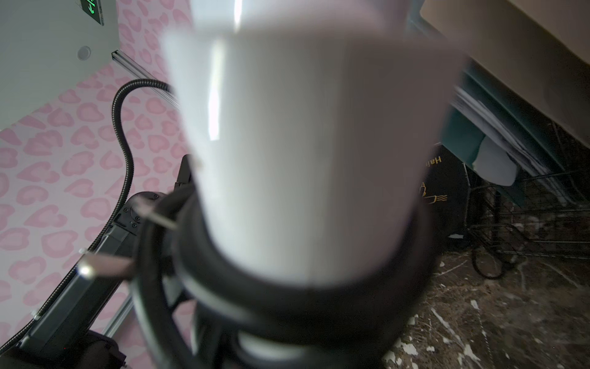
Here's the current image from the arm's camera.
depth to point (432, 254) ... 71mm
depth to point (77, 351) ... 310mm
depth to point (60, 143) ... 647mm
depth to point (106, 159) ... 696mm
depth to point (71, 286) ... 290mm
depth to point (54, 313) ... 280mm
